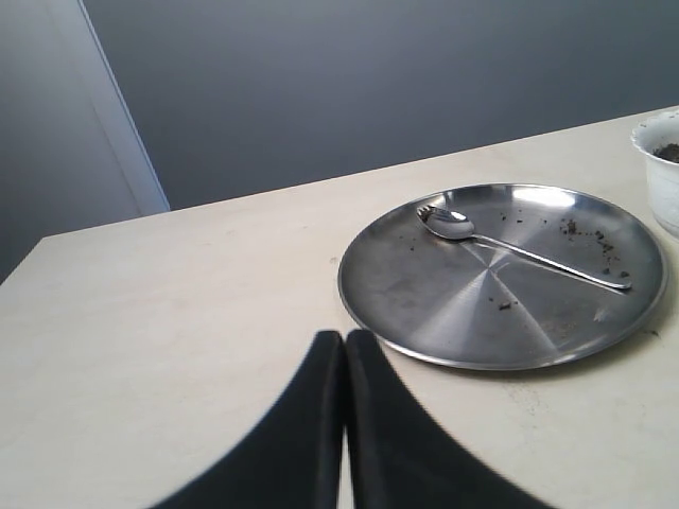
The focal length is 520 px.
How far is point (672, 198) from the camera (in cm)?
45.3
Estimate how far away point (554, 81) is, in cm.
104.4
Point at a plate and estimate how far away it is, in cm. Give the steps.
Pixel: (446, 309)
Edge pixels: (337, 277), (665, 277)
Size in pixels = 665 - 337 = 328 px
Real size ≈ 26.3 cm
Depth = focal length × real size / size in pixels = 520 × 26.3 / 328 = 41.7 cm
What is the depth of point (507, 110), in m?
1.076
